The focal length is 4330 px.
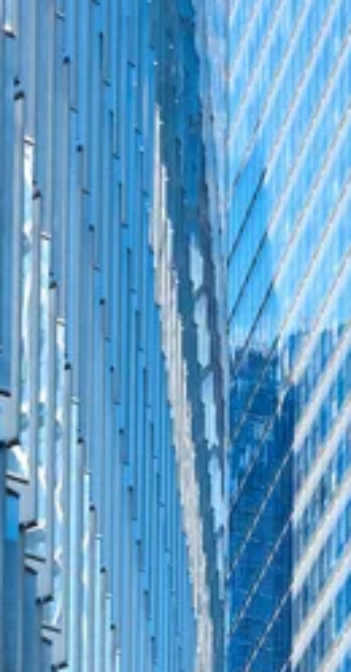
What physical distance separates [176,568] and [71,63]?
2340 centimetres

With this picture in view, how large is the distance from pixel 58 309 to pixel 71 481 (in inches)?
67.3

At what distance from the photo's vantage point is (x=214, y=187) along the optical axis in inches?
2937

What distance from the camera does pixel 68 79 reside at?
3320 centimetres

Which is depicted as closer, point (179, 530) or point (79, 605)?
point (79, 605)

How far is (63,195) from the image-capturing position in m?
32.6

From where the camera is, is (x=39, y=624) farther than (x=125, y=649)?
No

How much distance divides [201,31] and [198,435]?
6.14 metres

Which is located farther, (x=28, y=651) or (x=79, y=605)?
(x=79, y=605)

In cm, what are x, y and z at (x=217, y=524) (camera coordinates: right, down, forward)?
(76, 344, 7885)

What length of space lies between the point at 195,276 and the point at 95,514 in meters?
26.8

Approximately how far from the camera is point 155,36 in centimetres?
4867

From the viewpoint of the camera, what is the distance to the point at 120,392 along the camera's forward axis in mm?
40863

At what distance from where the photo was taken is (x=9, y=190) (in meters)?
26.1

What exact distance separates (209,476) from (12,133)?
4499cm

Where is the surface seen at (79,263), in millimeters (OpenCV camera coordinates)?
(-770, -586, 34845)

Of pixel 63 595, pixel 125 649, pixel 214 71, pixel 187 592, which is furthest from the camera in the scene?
pixel 214 71

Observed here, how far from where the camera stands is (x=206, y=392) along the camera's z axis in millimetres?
70314

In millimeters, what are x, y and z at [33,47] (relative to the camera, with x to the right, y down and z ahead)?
(-946, -1928, 28968)

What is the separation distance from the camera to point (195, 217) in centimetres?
6274

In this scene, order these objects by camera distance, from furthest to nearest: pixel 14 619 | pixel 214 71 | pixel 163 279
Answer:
1. pixel 214 71
2. pixel 163 279
3. pixel 14 619

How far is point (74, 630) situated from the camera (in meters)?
33.1

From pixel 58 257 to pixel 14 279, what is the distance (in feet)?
18.6
